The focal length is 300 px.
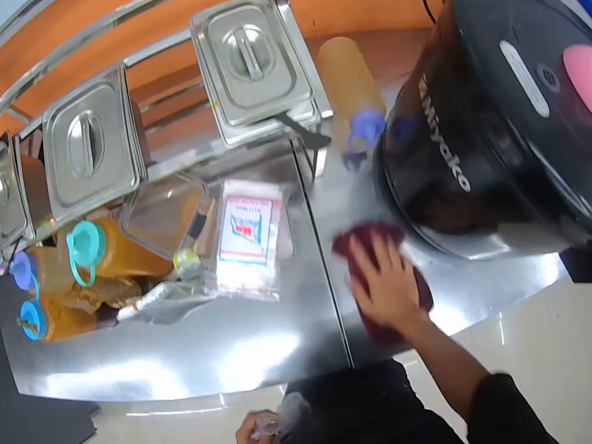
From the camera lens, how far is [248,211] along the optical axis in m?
0.38

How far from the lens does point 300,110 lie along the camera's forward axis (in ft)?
1.03

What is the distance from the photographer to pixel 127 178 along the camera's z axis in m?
0.31

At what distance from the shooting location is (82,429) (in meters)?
1.05

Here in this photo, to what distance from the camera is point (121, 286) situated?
1.321 ft

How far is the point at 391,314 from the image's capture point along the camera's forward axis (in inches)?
18.53

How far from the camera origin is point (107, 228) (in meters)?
0.34

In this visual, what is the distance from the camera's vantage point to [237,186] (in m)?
0.39

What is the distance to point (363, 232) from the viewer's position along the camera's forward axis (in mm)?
495
